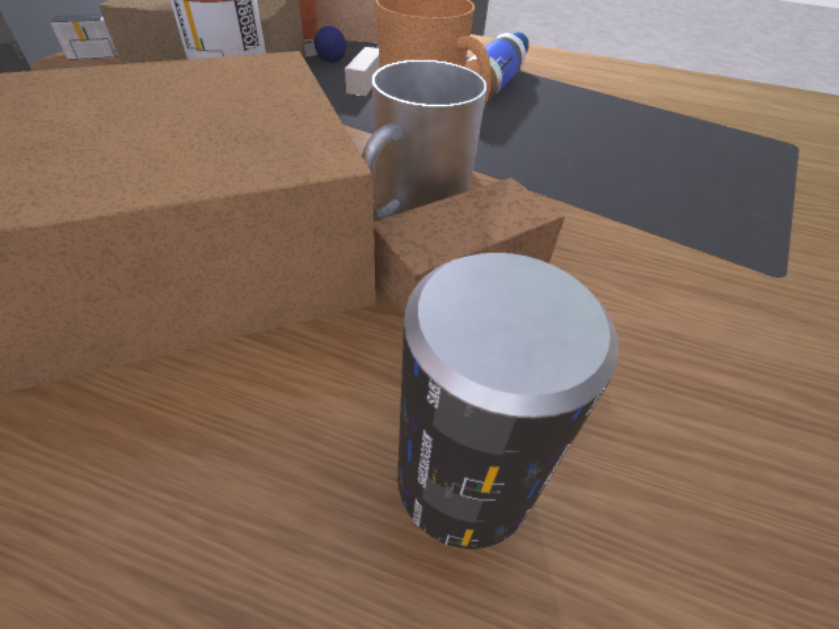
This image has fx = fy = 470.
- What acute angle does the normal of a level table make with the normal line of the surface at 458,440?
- Approx. 90°
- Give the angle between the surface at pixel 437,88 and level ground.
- Approx. 90°
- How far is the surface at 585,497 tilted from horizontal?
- Approx. 0°
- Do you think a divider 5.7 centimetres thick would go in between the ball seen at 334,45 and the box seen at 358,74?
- No
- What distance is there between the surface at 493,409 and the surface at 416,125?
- Approx. 22.7 centimetres
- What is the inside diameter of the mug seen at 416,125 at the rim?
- Approx. 7.4 centimetres
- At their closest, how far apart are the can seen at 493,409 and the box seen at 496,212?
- Approx. 7.2 centimetres
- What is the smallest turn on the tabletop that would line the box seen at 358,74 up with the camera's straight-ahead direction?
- Approx. 10°
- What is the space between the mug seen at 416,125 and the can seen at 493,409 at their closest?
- Approx. 14.0 centimetres
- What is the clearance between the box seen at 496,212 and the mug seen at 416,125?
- Approx. 1.1 centimetres
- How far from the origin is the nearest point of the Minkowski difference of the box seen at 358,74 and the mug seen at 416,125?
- Approx. 18.7 centimetres
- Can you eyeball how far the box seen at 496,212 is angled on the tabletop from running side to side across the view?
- Approx. 32°
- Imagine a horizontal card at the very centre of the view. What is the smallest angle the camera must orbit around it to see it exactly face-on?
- Approx. 43°
